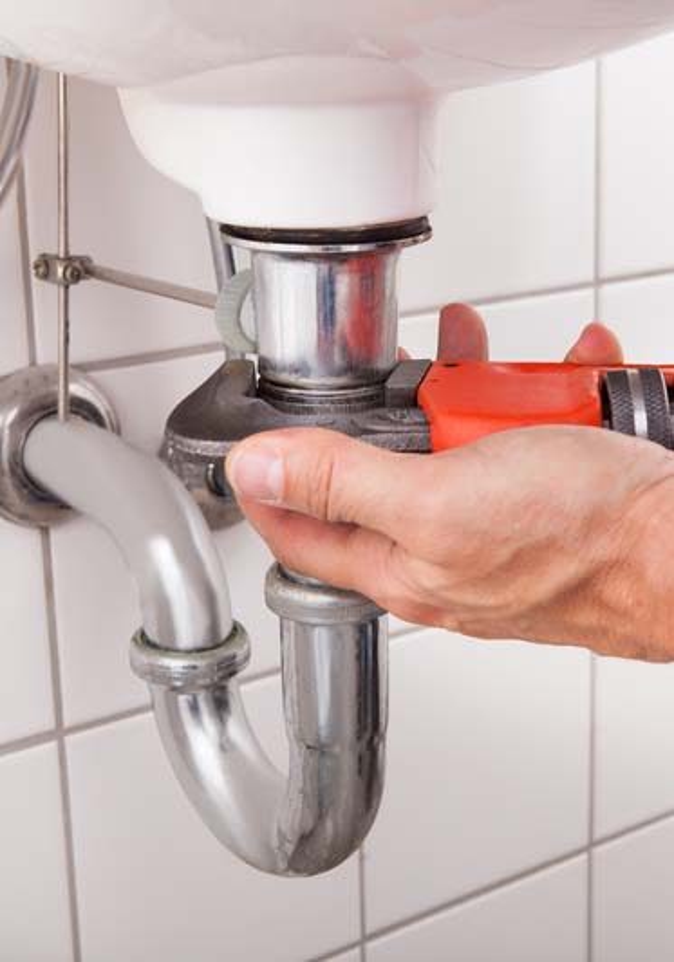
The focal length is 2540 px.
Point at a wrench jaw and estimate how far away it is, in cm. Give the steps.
Position in the image: (271, 412)
Endpoints: (161, 448), (414, 401)
Size in the image = √((414 - 161)² + (448 - 401)²) = 257 px
Physical size ≈ 8.1 cm
Depth = focal length · physical size / size in the image = 2540 · 8.1 / 257 = 80.1 cm
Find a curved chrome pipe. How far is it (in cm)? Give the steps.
Position in the image: (212, 701)
Endpoints: (74, 419), (356, 845)
Size in the image = √((356 - 74)² + (845 - 419)²) = 511 px
Physical size ≈ 17.6 cm
Depth = focal length · physical size / size in the image = 2540 · 17.6 / 511 = 87.5 cm
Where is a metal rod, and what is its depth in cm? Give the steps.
Position in the image: (62, 255)
Endpoints: (62, 74), (65, 417)
Size in the image = √((65 - 62)² + (417 - 74)²) = 343 px
Physical size ≈ 12.1 cm
Depth = focal length · physical size / size in the image = 2540 · 12.1 / 343 = 89.6 cm
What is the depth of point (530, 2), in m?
0.691
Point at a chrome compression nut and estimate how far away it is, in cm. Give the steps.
Position in the image: (190, 663)
Endpoints: (132, 666), (250, 657)
Size in the image = √((250 - 132)² + (666 - 657)²) = 118 px
Physical size ≈ 4.0 cm
Depth = focal length · physical size / size in the image = 2540 · 4.0 / 118 = 86.1 cm
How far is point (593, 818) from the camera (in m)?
1.168
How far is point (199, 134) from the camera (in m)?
0.762
